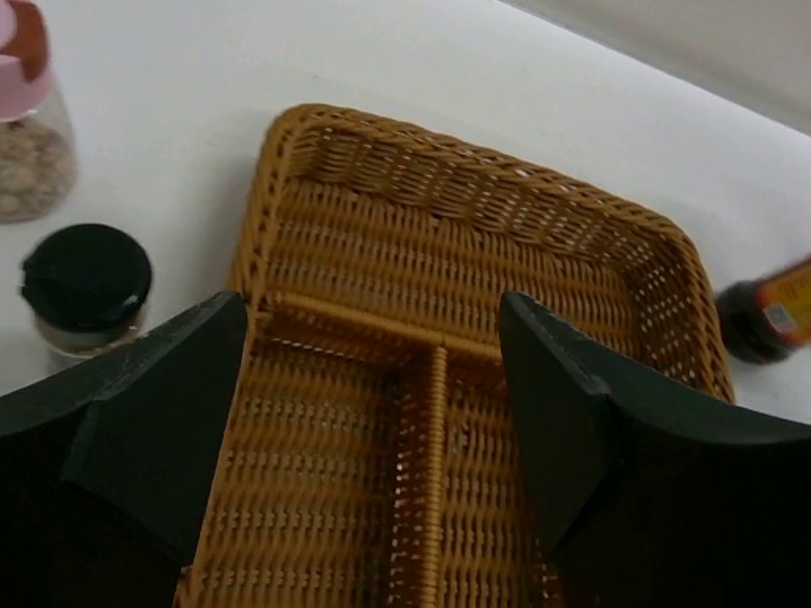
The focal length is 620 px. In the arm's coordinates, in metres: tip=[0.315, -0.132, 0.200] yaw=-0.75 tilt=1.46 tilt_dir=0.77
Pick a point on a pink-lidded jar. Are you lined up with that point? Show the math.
Pink-lidded jar: at (2, 136)
Where the gripper would land, going straight down: (228, 460)
Offset right in the image ≈ -0.124 m
Offset up in the image ≈ 0.113 m
Image right, in the arm's axes = (cos(yaw), sin(yaw)) = (cos(-0.75), sin(-0.75)) = (0.732, -0.682)
Image up, in the arm's axes = (-sin(yaw), cos(yaw)) = (0.682, 0.732)
Move = offset right × image right + offset up × image up = -0.124 × (0.732, -0.682) + 0.113 × (0.682, 0.732) = (-0.014, 0.167) m
Target = tip + move = (0.315, -0.132) + (-0.014, 0.167) = (0.301, 0.035) m
Distance to move = √((-0.014)² + 0.167²) = 0.168 m
Lined up (within 0.02 m)? 0.168 ≥ 0.02, so no
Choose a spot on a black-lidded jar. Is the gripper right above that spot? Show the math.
Black-lidded jar: at (87, 276)
Where the gripper would land, going straight down: (228, 460)
Offset right in the image ≈ -0.072 m
Offset up in the image ≈ 0.036 m
Image right, in the arm's axes = (cos(yaw), sin(yaw)) = (cos(-0.75), sin(-0.75)) = (0.732, -0.682)
Image up, in the arm's axes = (-sin(yaw), cos(yaw)) = (0.682, 0.732)
Move = offset right × image right + offset up × image up = -0.072 × (0.732, -0.682) + 0.036 × (0.682, 0.732) = (-0.028, 0.075) m
Target = tip + move = (0.315, -0.132) + (-0.028, 0.075) = (0.287, -0.057) m
Distance to move = √((-0.028)² + 0.075²) = 0.080 m
Lined up (within 0.02 m)? 0.080 ≥ 0.02, so no
